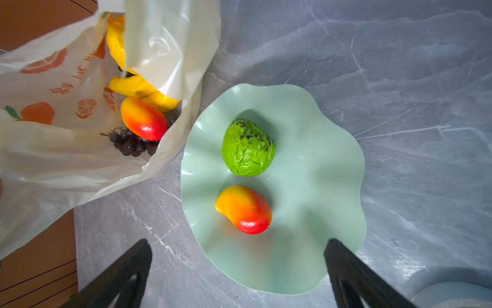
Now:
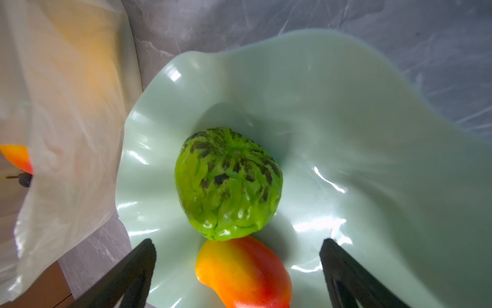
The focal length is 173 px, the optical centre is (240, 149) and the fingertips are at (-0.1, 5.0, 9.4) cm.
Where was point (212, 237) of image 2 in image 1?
[236, 170]
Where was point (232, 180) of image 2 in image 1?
[253, 138]
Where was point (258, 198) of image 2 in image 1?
[264, 148]
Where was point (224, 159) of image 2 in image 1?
[251, 130]
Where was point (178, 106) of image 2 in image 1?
[232, 105]
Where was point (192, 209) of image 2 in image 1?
[232, 149]
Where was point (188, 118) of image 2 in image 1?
[234, 112]
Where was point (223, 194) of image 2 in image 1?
[249, 143]
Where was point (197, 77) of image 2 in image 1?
[246, 94]
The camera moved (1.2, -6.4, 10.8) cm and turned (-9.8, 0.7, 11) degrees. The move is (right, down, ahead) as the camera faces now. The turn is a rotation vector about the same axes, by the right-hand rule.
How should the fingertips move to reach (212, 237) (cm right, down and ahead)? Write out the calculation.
Match in image 1: (236, 170)
Lens distortion: small
Corrected for the turn = (236, 170) rotated by (9.8, -0.7, -11) degrees = (235, 141)
Disparity in y = 141 - 237 = -96 px
Pixels from centre = 141 - 149 = -8 px
Depth = (focal length · move down - pixels from centre · move ahead) / disparity = (173 · (-6.4) - (-8) · 10.8) / (-96) = (-1107.2 - (-86.4)) / (-96) = -1020.8 / (-96) = 10.6 cm
Right of the camera ≈ -1.7 cm
Down from the camera ≈ 5.1 cm
From the fingertips = (right, down, depth) - fingertips = (-1.7, 5.1, 10.6) - (-0.1, 5.0, 9.4) = (-1.6, 0.1, 1.2) cm
Between the fingers? maybe
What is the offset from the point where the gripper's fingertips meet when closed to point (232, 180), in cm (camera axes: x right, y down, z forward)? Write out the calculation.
Match in image 1: (253, 138)
Lens distortion: small
Corrected for the turn = (253, 138) rotated by (9.8, -0.7, -11) degrees = (246, 106)
Disparity in y = 106 - 180 = -74 px
Pixels from centre = 106 - 149 = -43 px
Depth = (focal length · move down - pixels from centre · move ahead) / disparity = (173 · (-6.4) - (-43) · 10.8) / (-74) = (-1107.2 - (-464.4)) / (-74) = -642.8 / (-74) = 8.7 cm
Right of the camera = (x - centre x) · depth / focal length = (232 - 240) · 8.7 / 173 = -0.4 cm
Down from the camera = (y - centre y) · depth / focal length = (180 - 149) · 8.7 / 173 = 1.6 cm
From the fingertips = (right, down, depth) - fingertips = (-0.4, 1.6, 8.7) - (-0.1, 5.0, 9.4) = (-0.3, -3.4, -0.7) cm
Between the fingers? no
